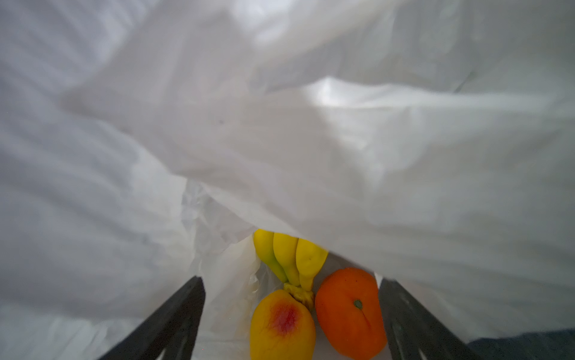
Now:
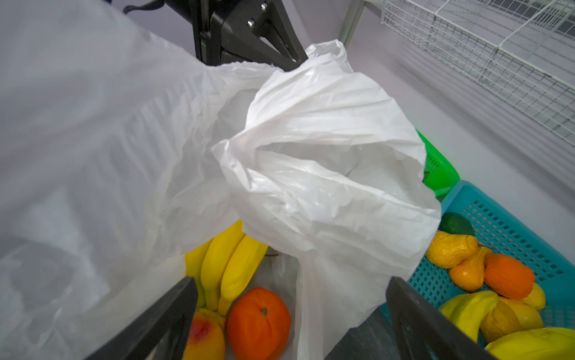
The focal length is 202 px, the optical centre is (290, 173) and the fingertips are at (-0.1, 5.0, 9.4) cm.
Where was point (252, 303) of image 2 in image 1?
[341, 292]
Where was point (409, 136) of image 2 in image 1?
out of view
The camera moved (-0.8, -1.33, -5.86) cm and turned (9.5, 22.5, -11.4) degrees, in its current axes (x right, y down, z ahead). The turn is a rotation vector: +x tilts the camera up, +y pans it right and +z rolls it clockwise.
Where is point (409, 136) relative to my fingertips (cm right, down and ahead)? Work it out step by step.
In image 1: out of view, so can't triangulate
Depth ~ 11.2 cm
Right of the camera ~ 6.6 cm
Down from the camera ~ -1.9 cm
From the fingertips = (right, down, depth) - fingertips = (6.6, -1.9, 11.2) - (-0.1, 5.0, 9.4) = (6.7, -6.9, 1.8) cm
Is that point where the fingertips would close? no
